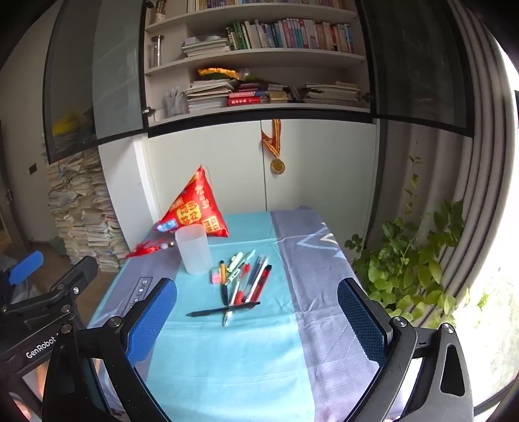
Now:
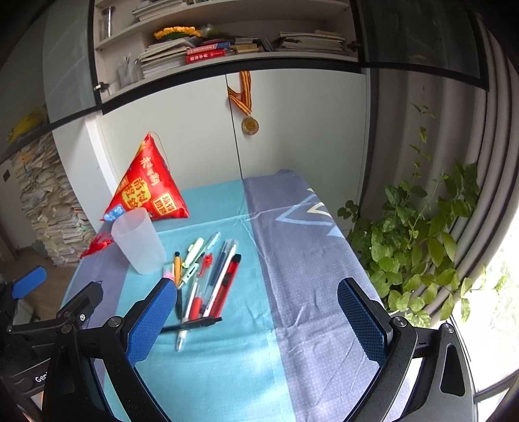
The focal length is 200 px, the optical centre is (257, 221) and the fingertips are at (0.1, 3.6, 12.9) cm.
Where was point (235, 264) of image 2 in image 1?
[267, 271]
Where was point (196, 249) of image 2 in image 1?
[237, 260]
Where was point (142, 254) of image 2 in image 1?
[196, 259]
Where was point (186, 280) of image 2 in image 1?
[231, 279]
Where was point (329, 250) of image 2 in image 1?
[334, 267]
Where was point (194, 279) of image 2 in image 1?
[237, 279]
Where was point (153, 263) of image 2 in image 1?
[203, 267]
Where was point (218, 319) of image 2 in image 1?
[257, 303]
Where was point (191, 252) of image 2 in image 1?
[233, 261]
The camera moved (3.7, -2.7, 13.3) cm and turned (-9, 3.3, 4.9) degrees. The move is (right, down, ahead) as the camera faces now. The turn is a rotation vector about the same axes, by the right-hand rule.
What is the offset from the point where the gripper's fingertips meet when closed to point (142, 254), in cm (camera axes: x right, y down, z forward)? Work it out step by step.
Same point in image 1: (196, 259)
Lens distortion: too large to triangulate
Depth by eye ≈ 28.3 cm
Right of the camera ≈ -18.6 cm
Down from the camera ≈ 5.2 cm
From the fingertips = (right, down, depth) - fingertips = (-18.6, 5.2, 28.3) - (0.1, 3.6, 12.9) = (-18.7, 1.6, 15.4) cm
Between the fingers? no
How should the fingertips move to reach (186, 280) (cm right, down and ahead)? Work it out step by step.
Same point in image 1: (231, 279)
Lens distortion: too large to triangulate
Depth by eye ≈ 28.2 cm
Right of the camera ≈ -10.8 cm
Down from the camera ≈ 8.9 cm
From the fingertips = (right, down, depth) - fingertips = (-10.8, 8.9, 28.2) - (0.1, 3.6, 12.9) = (-10.9, 5.3, 15.3) cm
Between the fingers? no
